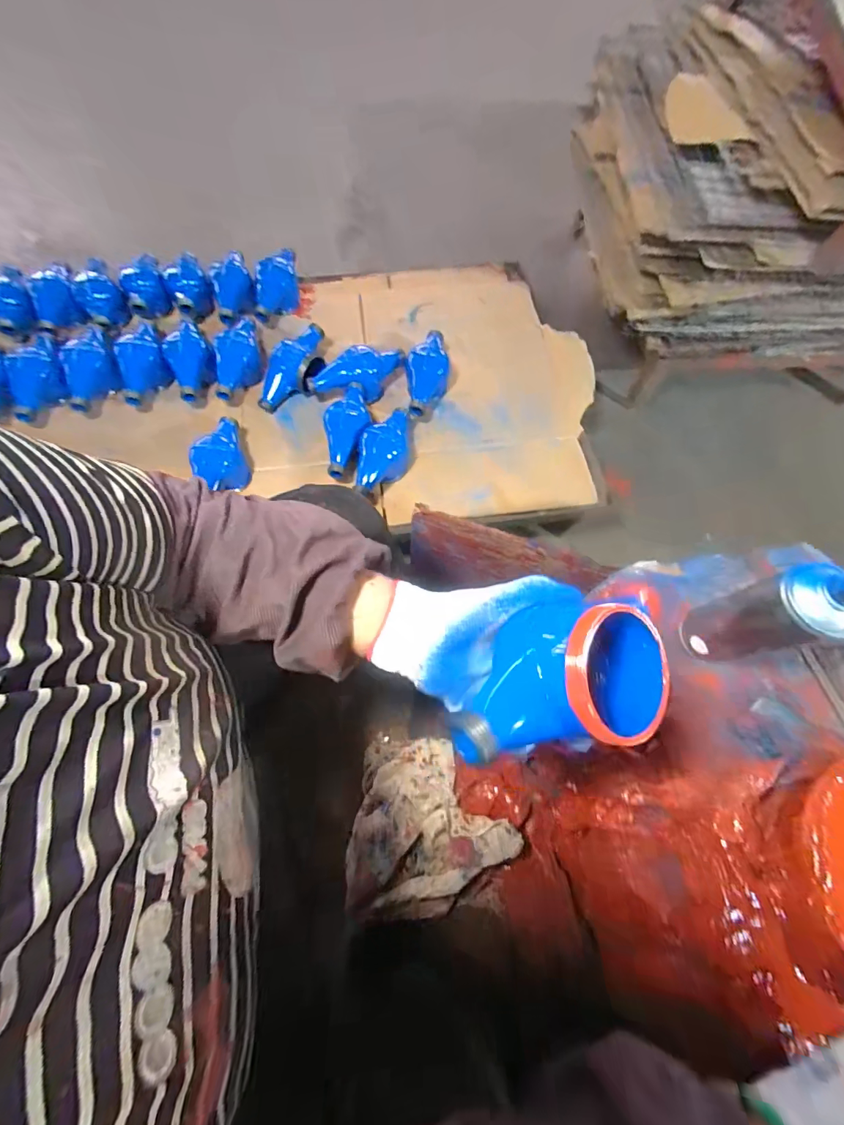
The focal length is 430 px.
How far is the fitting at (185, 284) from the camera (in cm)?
90.6
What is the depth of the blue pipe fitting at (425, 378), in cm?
82.6
